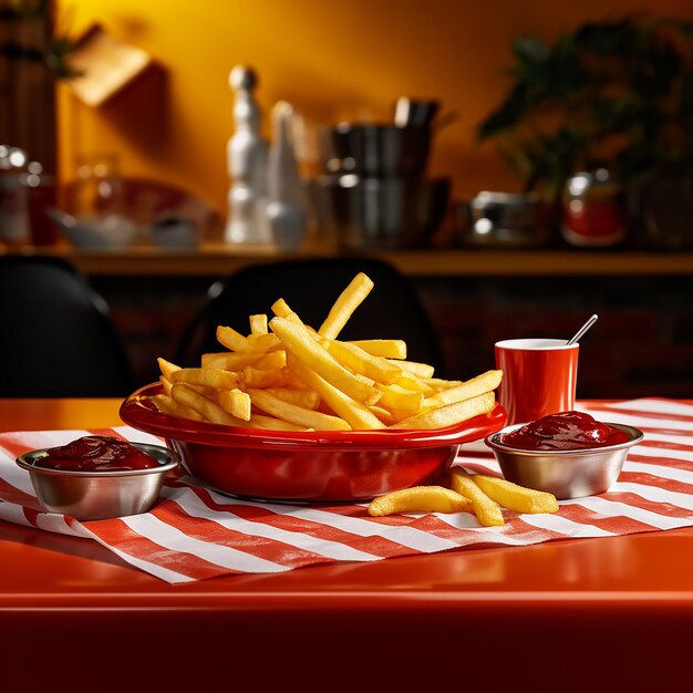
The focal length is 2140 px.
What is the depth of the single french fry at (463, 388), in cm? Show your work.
Edge pixels: (423, 406), (502, 374)
True span ≈ 4.3 cm
Span in the image = √((502 - 423)² + (406 - 374)²) = 85 px
Depth = focal length × true span / span in the image = 2140 × 4.3 / 85 = 108.3 cm
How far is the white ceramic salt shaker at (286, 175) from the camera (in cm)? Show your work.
Edge pixels: (286, 102), (286, 250)
True span ≈ 21.3 cm
Span in the image = 250 - 102 = 148 px
Depth = focal length × true span / span in the image = 2140 × 21.3 / 148 = 308.0 cm
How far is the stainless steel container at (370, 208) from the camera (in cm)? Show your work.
Edge pixels: (308, 194), (451, 194)
True span ≈ 16.5 cm
Span in the image = 451 - 308 = 143 px
Depth = focal length × true span / span in the image = 2140 × 16.5 / 143 = 246.9 cm
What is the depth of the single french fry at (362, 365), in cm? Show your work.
Edge pixels: (323, 343), (398, 379)
True span ≈ 4.2 cm
Span in the image = √((398 - 323)² + (379 - 343)²) = 83 px
Depth = focal length × true span / span in the image = 2140 × 4.2 / 83 = 108.3 cm
